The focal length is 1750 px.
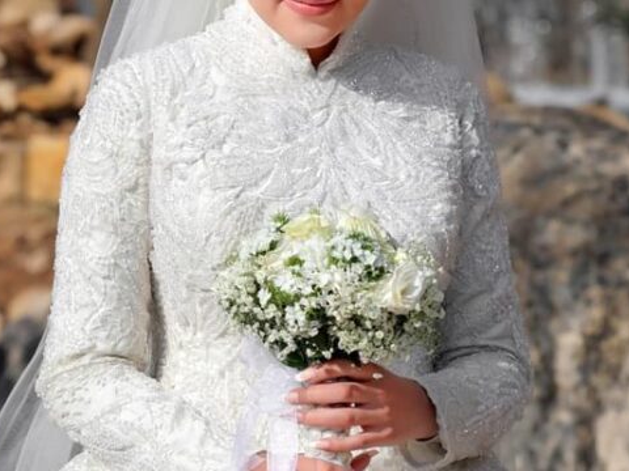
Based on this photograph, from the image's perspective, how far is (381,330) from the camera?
2.81 metres

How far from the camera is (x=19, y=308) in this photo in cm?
858

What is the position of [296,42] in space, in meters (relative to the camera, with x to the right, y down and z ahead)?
(-0.03, -0.36, 3.28)

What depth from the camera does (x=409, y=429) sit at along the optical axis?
305 centimetres

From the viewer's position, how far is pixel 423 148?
3422mm

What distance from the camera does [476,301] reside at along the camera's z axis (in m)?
3.40

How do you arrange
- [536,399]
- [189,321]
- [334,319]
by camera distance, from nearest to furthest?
[334,319]
[189,321]
[536,399]

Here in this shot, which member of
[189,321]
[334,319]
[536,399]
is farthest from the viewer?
[536,399]

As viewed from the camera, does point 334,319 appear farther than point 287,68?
No

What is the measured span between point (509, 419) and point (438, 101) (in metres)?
0.66

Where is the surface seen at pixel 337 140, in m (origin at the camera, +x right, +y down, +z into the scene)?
(0.04, -0.18, 3.37)

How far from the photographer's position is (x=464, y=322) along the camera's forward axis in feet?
11.1

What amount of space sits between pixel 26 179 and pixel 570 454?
624cm

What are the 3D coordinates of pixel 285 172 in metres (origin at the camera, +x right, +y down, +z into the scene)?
(-0.06, -0.12, 3.29)

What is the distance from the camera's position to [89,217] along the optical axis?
3.22 metres

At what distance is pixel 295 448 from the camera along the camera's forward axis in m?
2.95

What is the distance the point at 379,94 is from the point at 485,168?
0.84ft

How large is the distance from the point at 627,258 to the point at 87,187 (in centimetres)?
292

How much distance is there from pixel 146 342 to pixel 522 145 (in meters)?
3.28

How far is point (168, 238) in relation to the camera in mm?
3262

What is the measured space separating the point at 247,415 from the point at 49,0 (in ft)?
38.1

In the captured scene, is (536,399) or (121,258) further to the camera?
(536,399)
